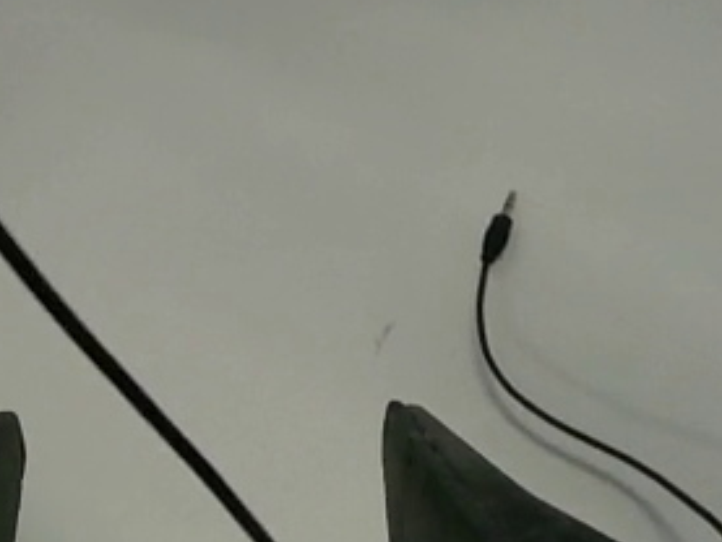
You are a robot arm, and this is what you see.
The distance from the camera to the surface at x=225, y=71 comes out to 51.7cm.
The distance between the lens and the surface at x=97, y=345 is 45.3cm.
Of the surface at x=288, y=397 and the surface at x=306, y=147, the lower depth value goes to the surface at x=288, y=397.
